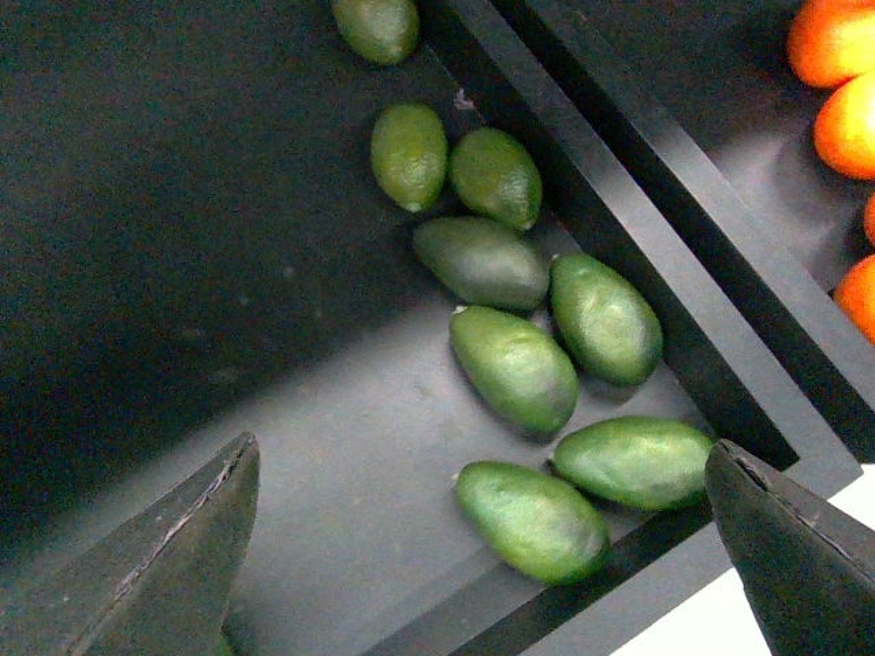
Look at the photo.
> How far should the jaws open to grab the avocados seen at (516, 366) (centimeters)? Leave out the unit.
5.7
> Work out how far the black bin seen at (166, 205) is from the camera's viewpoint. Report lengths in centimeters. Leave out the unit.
41.6
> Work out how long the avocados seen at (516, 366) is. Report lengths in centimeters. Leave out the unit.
9.7
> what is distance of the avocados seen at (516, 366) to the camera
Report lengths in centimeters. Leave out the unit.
32.6
